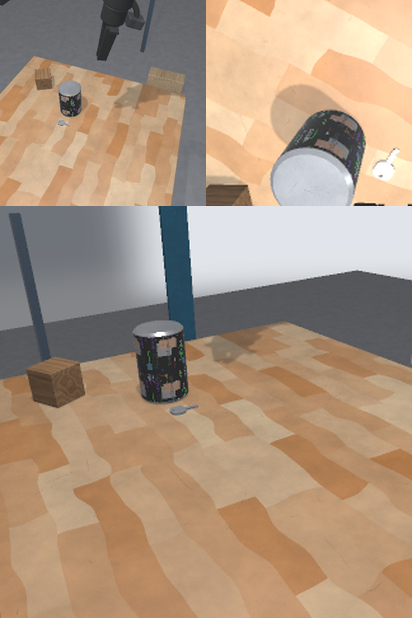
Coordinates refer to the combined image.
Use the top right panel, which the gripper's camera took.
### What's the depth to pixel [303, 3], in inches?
approx. 14.4 in

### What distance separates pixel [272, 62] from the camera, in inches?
approx. 15.4 in

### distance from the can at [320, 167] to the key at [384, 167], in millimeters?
approx. 128 mm

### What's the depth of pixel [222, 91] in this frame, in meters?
approx. 0.417 m

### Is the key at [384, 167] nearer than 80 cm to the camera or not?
yep

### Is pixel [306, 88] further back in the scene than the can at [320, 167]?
yep

